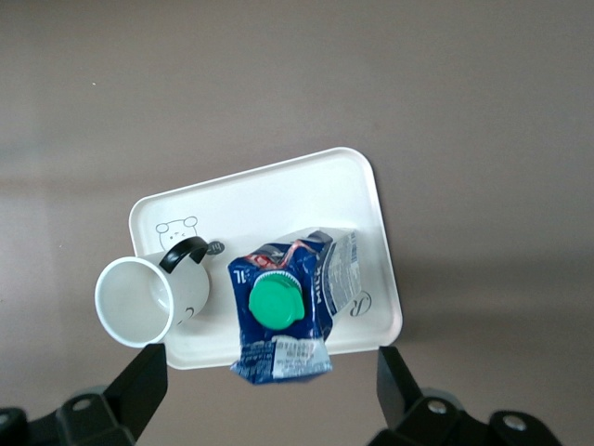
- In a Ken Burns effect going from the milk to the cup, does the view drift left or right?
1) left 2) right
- 1
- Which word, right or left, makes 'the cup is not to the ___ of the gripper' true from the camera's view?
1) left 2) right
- 2
